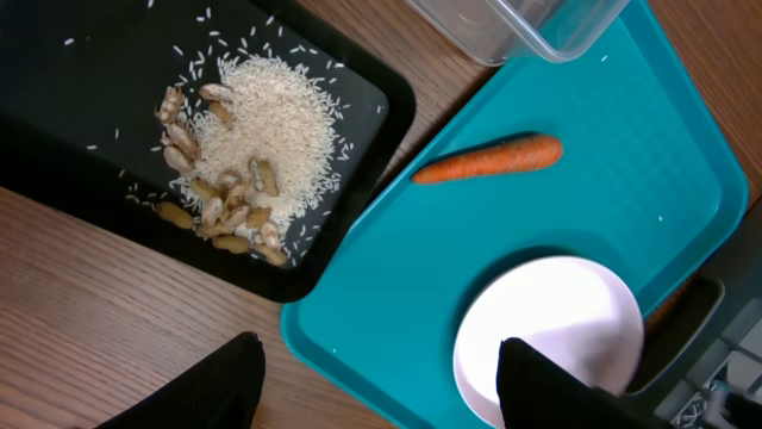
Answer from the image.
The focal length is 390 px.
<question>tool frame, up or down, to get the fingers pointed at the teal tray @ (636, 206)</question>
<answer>Go down.</answer>
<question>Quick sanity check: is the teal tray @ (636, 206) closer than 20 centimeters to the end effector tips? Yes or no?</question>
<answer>no</answer>
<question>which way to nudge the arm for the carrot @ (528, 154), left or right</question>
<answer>Should be right.</answer>
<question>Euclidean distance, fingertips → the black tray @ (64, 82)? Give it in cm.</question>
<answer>It's 29 centimeters.</answer>
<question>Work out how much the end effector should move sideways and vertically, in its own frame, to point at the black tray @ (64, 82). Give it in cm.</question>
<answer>It's 21 centimeters left and 4 centimeters up.</answer>
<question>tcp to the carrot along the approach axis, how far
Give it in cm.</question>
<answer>About 23 centimeters along the axis.</answer>
